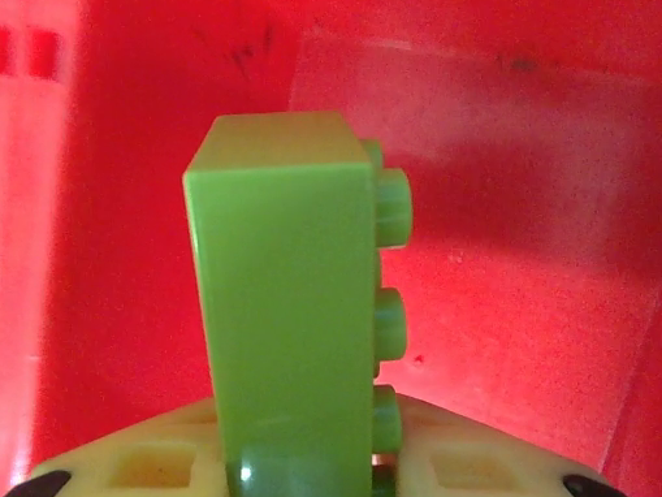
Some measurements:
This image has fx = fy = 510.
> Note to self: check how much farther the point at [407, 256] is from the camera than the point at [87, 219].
Roughly 5cm.
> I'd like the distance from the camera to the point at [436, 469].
Roughly 7cm.
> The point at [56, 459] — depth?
Roughly 7cm.
